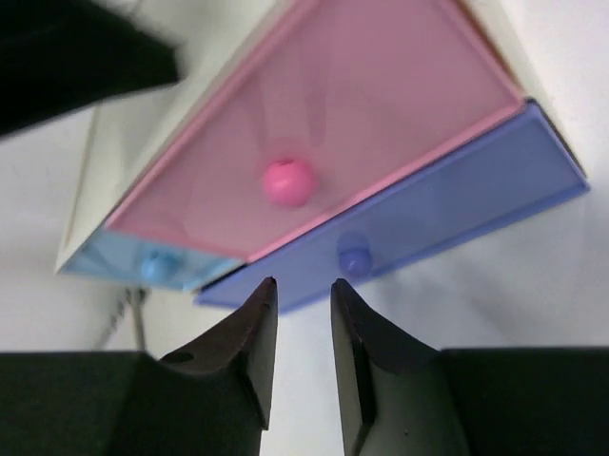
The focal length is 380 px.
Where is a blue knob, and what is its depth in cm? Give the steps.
Position in the image: (356, 261)
Opposite edges: (339, 263), (372, 263)
Span in the image = 372 − 339 = 33 px
True span ≈ 1.8 cm
Distance from the camera = focal length × true span ÷ span in the image = 380 × 1.8 ÷ 33 = 20.7 cm
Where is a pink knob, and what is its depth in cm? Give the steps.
Position in the image: (288, 180)
Opposite edges: (264, 183), (315, 183)
Span in the image = 315 − 264 = 51 px
True span ≈ 1.8 cm
Distance from the camera = focal length × true span ÷ span in the image = 380 × 1.8 ÷ 51 = 13.4 cm
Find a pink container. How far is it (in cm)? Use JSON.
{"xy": [354, 99], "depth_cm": 11.3}
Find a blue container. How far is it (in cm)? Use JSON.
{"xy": [517, 171], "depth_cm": 15.2}
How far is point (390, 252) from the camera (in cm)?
21.3
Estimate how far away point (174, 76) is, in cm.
12.7
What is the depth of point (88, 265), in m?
0.201
